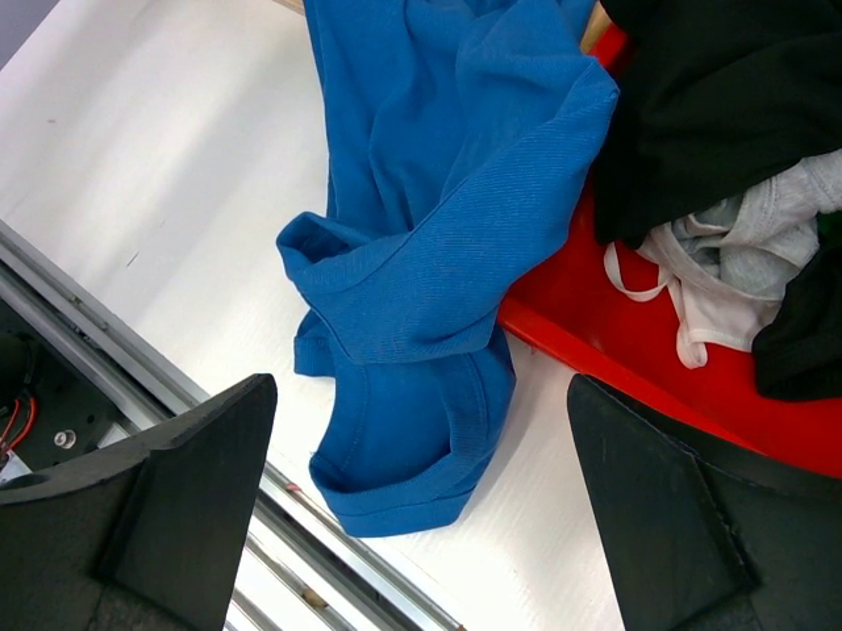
From the middle of the image, which direction, right or left, should a sideways sweep go so that it meets the grey garment @ (755, 239) on its way to the border?
A. right B. left
A
If I flick the grey garment @ (755, 239) sideways toward whichever left-or-right border of the image is farthest, does it go right or left?
A. right B. left
B
In a list sorted by decreasing x-coordinate, would an object exactly at the image centre come before or after the red tray @ (566, 309)?
A. after B. before
A
